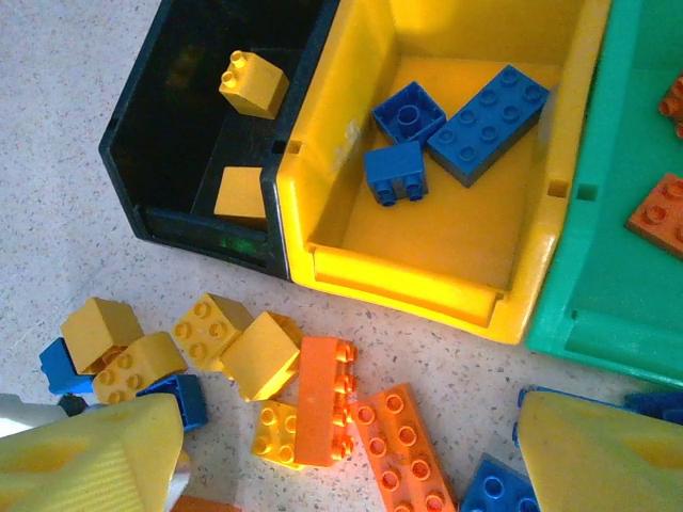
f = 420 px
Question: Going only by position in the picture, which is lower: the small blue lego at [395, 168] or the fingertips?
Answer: In the picture, the fingertips appear lower than the small blue lego at [395, 168].

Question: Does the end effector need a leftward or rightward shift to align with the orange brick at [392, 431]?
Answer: For the orange brick at [392, 431], it's right.

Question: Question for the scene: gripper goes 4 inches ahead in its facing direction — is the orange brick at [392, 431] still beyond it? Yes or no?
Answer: no

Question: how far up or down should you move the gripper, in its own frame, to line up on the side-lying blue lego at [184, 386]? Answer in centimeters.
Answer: Go 10.7 centimeters down.

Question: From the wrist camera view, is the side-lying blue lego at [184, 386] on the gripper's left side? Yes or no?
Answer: yes

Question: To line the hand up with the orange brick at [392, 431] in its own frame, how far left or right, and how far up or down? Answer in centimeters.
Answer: Go 2.3 centimeters right and 9.7 centimeters down.

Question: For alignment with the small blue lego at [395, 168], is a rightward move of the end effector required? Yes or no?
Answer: yes

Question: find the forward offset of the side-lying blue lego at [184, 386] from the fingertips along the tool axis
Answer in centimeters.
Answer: About 12.2 centimeters along the axis.

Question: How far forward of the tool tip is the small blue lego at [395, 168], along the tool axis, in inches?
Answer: The small blue lego at [395, 168]: 6.1 inches.

